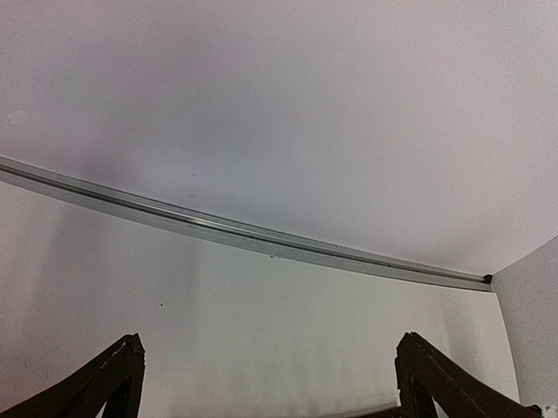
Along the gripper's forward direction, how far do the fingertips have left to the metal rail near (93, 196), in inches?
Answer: 8.6
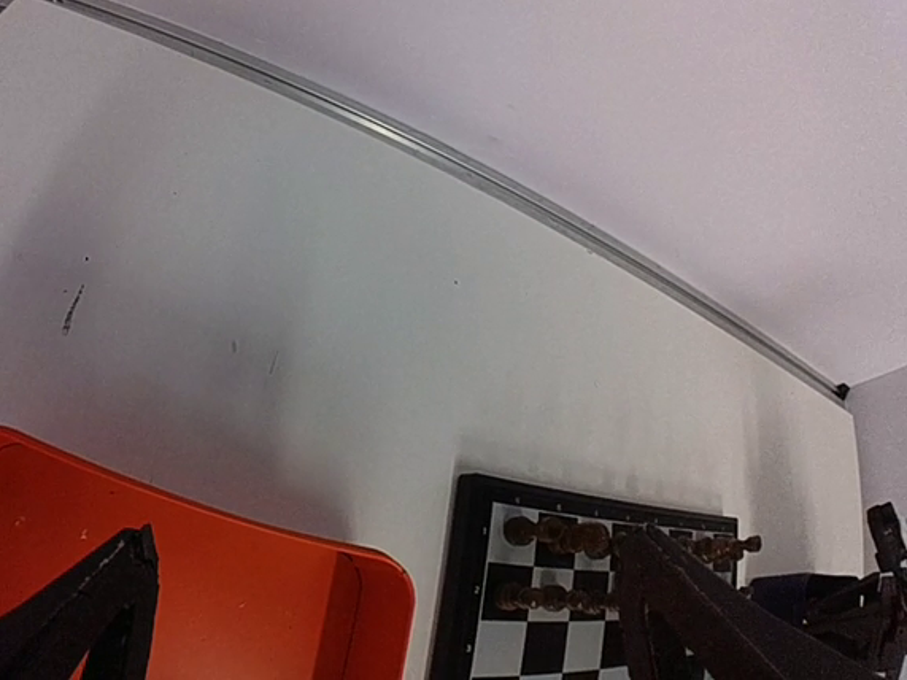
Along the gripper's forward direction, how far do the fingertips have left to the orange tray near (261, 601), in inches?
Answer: 2.7
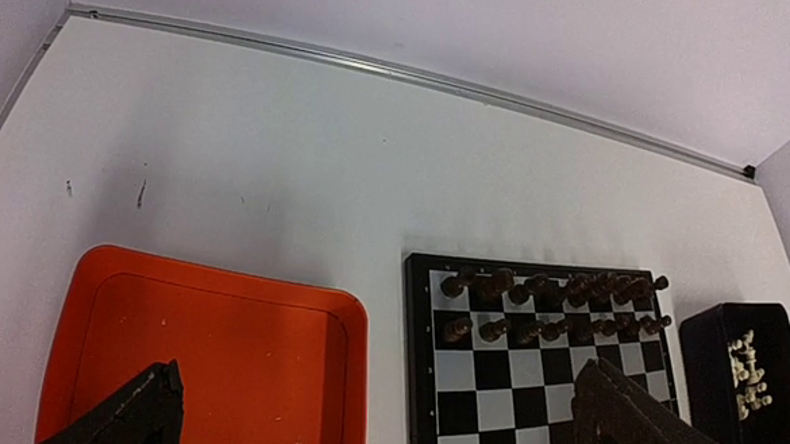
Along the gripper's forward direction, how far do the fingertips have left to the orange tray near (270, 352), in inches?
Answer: 5.7
